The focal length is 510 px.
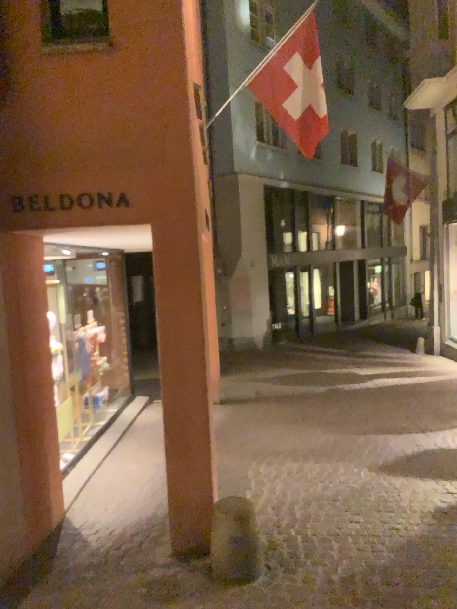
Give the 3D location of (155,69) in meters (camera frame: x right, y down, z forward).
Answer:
(-0.43, -1.36, 3.05)

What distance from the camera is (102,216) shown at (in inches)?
123

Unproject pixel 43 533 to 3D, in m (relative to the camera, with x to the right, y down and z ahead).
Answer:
(-1.29, 1.64, 3.57)

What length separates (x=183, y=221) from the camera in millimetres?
3123

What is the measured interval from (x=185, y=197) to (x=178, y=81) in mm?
687

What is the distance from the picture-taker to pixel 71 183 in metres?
3.10

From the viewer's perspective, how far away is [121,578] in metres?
3.04

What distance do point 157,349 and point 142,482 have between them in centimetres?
193

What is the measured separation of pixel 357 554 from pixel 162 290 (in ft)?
6.86

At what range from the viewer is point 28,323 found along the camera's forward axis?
3.43 metres

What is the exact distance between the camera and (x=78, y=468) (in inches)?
190

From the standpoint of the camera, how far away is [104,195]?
3.11 meters

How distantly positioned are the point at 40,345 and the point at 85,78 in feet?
5.93

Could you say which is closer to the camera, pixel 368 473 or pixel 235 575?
pixel 235 575

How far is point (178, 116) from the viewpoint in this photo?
308 centimetres

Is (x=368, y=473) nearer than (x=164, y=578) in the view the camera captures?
No

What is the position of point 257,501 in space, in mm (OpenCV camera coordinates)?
(239, 1653, 4141)

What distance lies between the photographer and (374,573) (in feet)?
9.99

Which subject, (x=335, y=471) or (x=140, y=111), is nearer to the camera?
(x=140, y=111)

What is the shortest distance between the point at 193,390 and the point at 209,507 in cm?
75

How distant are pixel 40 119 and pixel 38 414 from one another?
6.51ft
